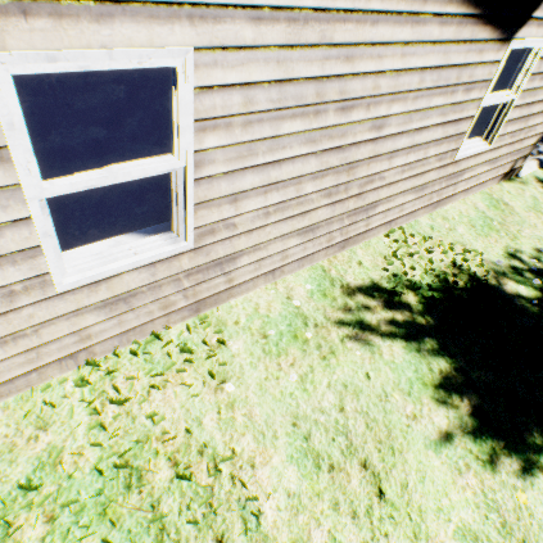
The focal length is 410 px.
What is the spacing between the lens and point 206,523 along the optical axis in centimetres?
305

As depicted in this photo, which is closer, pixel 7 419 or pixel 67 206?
pixel 7 419

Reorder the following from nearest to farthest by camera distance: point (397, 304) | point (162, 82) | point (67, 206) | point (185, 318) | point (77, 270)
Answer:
point (77, 270) < point (185, 318) < point (397, 304) < point (67, 206) < point (162, 82)

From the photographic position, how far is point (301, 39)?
9.34 feet

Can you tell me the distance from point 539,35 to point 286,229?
13.4 feet

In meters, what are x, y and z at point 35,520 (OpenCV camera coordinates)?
(-1.54, 1.65, 3.00)

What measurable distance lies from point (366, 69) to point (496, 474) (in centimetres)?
372

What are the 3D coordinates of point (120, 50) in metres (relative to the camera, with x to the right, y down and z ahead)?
(-0.79, -1.18, 2.28)

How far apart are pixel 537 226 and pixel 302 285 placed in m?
4.51

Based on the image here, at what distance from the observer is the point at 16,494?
10.2ft

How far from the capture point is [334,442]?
3.54m

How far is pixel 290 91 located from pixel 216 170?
82 cm

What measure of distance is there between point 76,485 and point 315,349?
2210mm

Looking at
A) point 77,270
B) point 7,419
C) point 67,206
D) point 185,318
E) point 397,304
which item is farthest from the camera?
point 67,206

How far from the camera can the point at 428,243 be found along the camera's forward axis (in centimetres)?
568

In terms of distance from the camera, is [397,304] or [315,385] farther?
[397,304]

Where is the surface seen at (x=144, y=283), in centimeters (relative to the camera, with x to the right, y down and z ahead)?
(-102, 9, 357)

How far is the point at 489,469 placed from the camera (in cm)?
348

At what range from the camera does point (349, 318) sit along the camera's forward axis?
4.52 meters

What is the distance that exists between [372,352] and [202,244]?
81.3 inches

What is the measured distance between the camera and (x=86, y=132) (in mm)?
6450

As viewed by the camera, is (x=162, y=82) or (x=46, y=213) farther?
(x=162, y=82)

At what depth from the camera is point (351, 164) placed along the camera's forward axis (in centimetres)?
416
